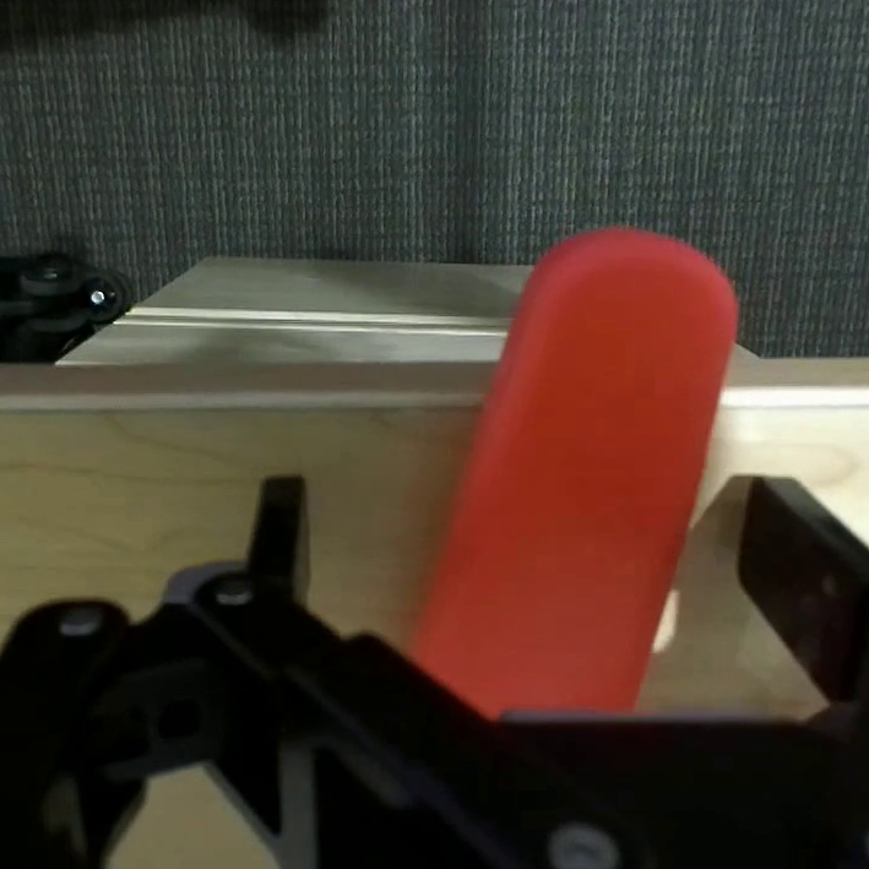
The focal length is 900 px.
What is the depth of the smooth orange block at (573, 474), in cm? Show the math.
Actual span: about 3.9 cm
Opposite edges: (472, 445), (692, 510)
Span in pixels = sqrt((692 - 472)^2 + (510 - 445)^2) = 229 px
Distance = focal length * actual span / span in pixels = 900 * 3.9 / 229 = 15.3 cm
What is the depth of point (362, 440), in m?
0.17
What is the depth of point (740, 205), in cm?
91.3
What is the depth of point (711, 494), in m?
0.17
